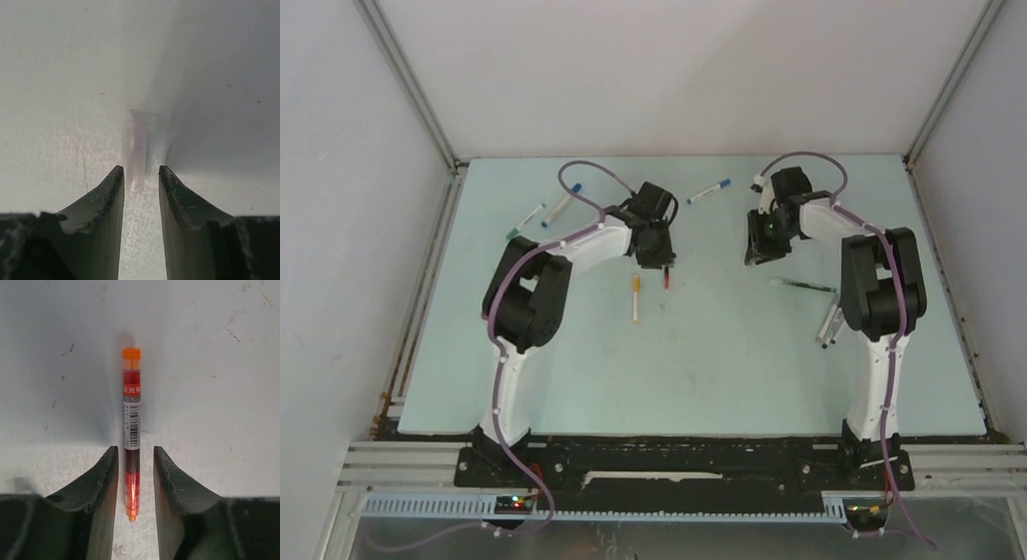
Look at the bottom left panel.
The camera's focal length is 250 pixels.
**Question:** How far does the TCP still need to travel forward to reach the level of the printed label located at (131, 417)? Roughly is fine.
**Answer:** 0.01 m

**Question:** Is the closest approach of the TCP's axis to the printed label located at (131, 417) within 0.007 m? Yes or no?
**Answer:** no

